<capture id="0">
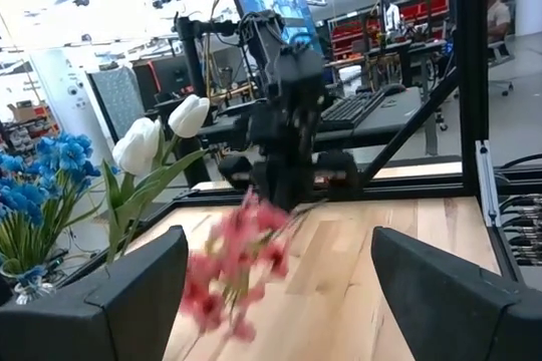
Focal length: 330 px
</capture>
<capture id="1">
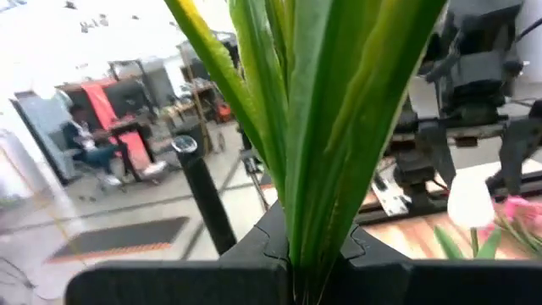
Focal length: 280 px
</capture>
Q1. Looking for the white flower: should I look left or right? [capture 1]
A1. right

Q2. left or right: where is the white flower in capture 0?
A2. left

